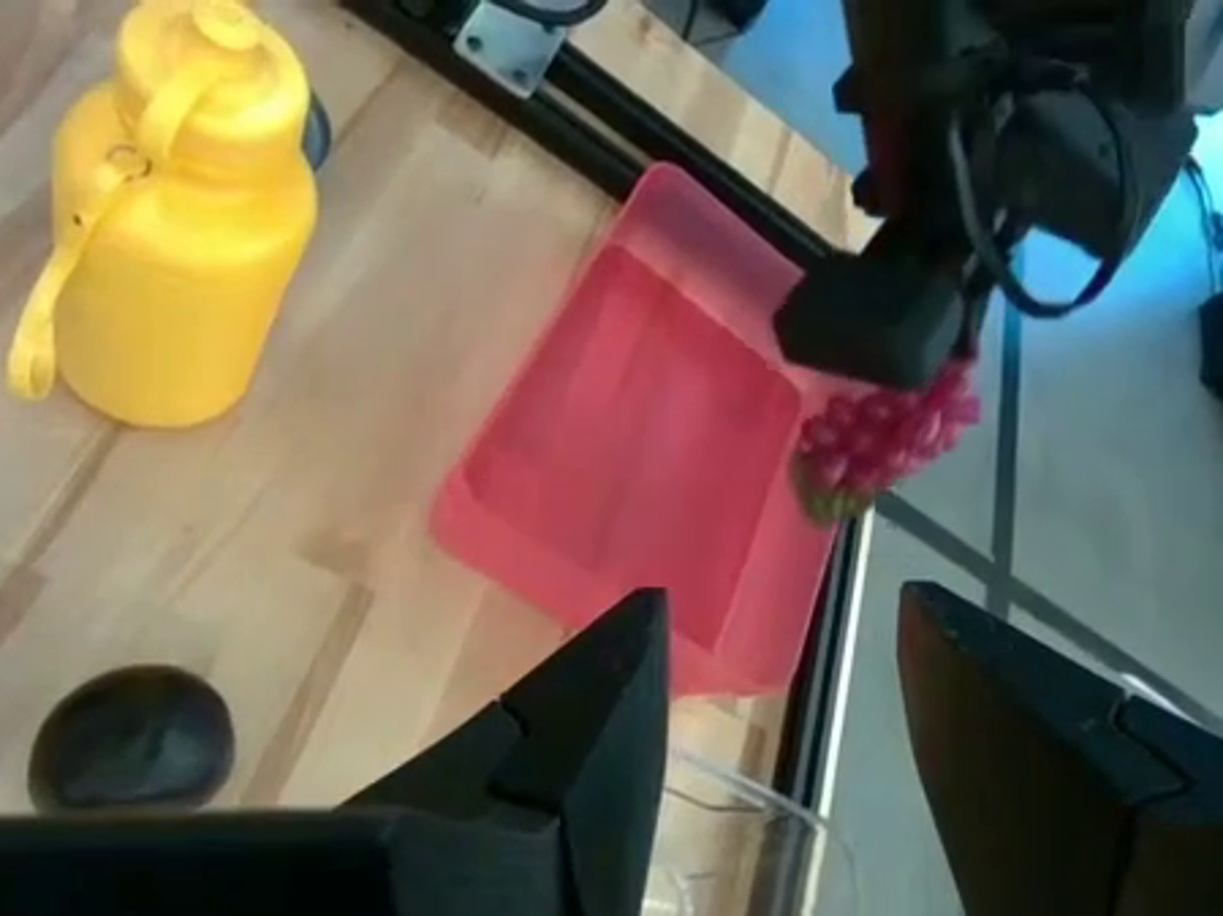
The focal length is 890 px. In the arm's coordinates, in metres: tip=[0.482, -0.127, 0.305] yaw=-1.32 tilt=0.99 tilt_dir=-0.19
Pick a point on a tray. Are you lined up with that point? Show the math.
Tray: at (645, 474)
Spot straight below the gripper: (299, 854)
Gap right in the image ~ 0.140 m
Gap up in the image ~ 0.209 m
Image right, in the arm's axes = (cos(yaw), sin(yaw)) = (cos(-1.32), sin(-1.32)) = (0.248, -0.969)
Image up, in the arm's axes = (-sin(yaw), cos(yaw)) = (0.969, 0.248)
Move = gap right * image right + gap up * image up = 0.140 * (0.248, -0.969) + 0.209 * (0.969, 0.248) = (0.237, -0.084) m
Goal = tip + move = (0.482, -0.127) + (0.237, -0.084) = (0.719, -0.211) m
Distance to move = sqrt(0.237**2 + (-0.084)**2) = 0.251 m
Lined up (within 0.02 m)? 0.251 >= 0.02, so no
